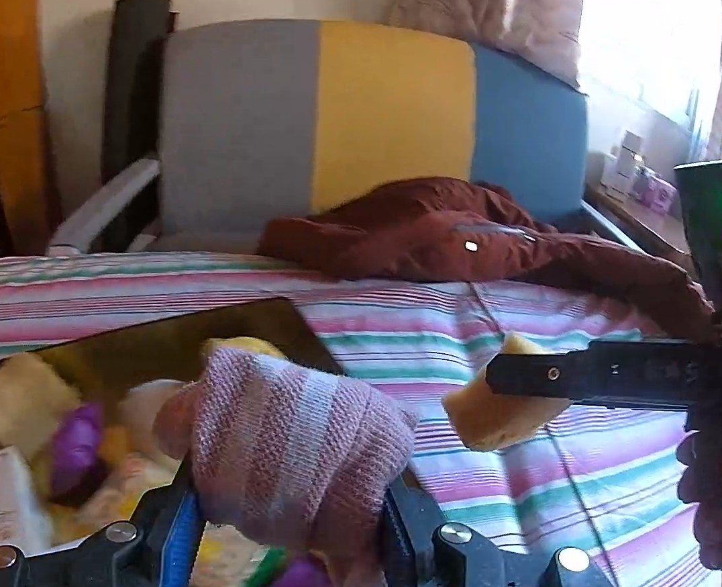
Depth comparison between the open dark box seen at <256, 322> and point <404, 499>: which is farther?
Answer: open dark box seen at <256, 322>
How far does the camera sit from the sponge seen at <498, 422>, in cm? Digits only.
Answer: 19.6
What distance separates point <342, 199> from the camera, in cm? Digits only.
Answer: 96.7
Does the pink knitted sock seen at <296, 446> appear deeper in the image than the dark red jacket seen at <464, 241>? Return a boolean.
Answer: false
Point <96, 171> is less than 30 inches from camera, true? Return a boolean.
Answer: false
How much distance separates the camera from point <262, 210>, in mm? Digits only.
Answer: 956
